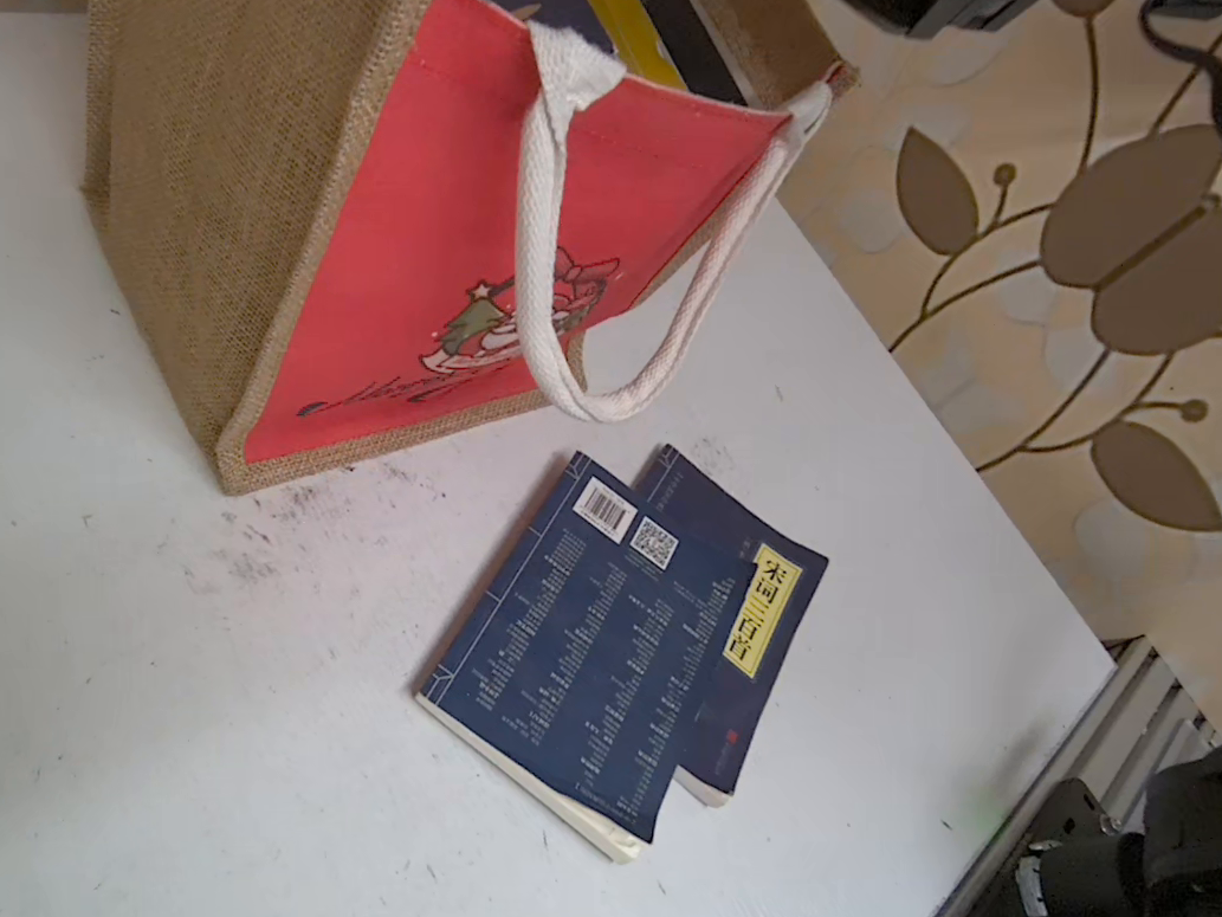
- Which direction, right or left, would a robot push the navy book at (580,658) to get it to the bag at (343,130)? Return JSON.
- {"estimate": "left"}
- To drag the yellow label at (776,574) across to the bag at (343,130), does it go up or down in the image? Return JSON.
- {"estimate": "up"}
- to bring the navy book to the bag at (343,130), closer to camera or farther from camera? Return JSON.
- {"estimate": "closer"}
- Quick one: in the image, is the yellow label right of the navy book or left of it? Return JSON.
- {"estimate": "right"}
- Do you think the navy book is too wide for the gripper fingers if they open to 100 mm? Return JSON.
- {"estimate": true}
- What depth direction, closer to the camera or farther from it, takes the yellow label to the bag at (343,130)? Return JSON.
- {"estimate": "closer"}
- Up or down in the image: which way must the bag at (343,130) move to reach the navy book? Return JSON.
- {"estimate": "down"}
